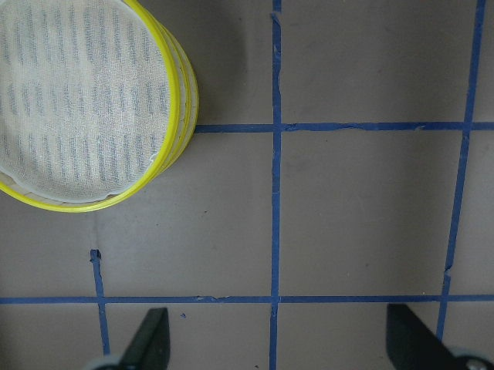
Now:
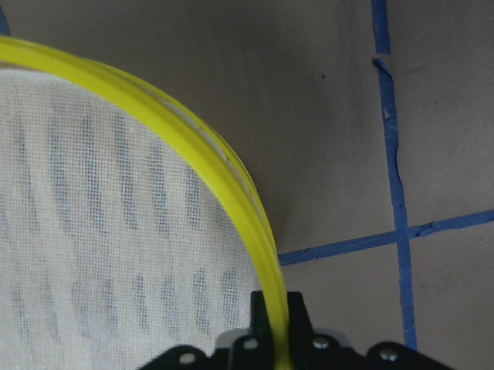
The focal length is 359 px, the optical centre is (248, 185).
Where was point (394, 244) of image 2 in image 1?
[272, 133]
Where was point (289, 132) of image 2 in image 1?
[216, 49]
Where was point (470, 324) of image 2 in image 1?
[316, 198]
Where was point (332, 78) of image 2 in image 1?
[245, 21]
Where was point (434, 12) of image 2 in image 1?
out of view
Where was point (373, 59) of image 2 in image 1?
[270, 14]
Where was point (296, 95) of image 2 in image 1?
[223, 27]
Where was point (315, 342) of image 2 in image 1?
on the gripper
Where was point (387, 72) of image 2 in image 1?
[278, 23]
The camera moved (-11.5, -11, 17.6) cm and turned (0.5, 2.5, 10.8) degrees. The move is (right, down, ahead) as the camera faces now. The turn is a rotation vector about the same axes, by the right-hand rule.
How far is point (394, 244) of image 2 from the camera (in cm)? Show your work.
Match in image 1: (272, 133)
Lens distortion: small
Without the rotation = (272, 133) rotated by (-0.5, -2.5, -10.8) degrees = (247, 134)
Disparity in x = 247 - 394 = -147 px
Pixels from centre = 247 - 248 = -1 px
Depth = (focal length * move right - pixels from centre * move ahead) / disparity = (359 * (-11.5) - (-1) * 17.6) / (-147) = (-4128.5 - (-17.6)) / (-147) = -4110.9 / (-147) = 28.0 cm
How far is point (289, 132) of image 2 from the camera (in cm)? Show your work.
Match in image 1: (216, 49)
Lens distortion: small
Without the rotation = (216, 49) rotated by (-0.5, -2.5, -10.8) degrees = (176, 62)
Disparity in x = 176 - 289 = -113 px
Pixels from centre = 176 - 248 = -72 px
Depth = (focal length * move right - pixels from centre * move ahead) / disparity = (359 * (-11.5) - (-72) * 17.6) / (-113) = (-4128.5 - (-1267.2)) / (-113) = -2861.3 / (-113) = 25.3 cm
